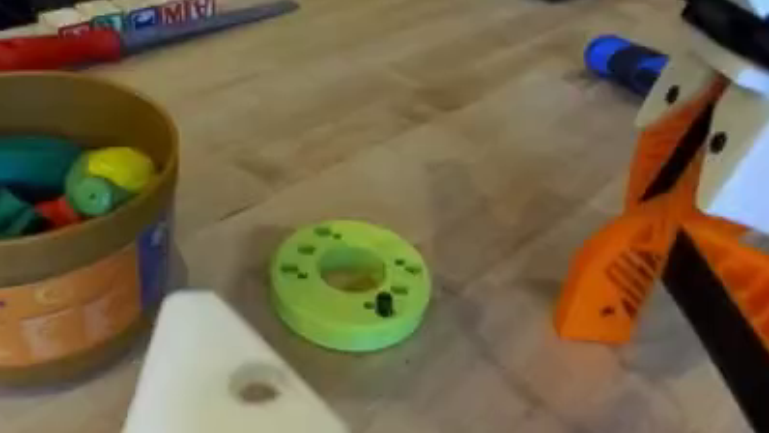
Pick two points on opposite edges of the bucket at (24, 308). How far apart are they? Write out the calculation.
Physical size ≈ 15.2 cm
Edges: (2, 76), (2, 383)
Size in the image = 383 - 76 = 307 px
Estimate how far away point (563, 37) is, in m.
0.728
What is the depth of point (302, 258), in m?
0.388
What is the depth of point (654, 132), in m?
0.358
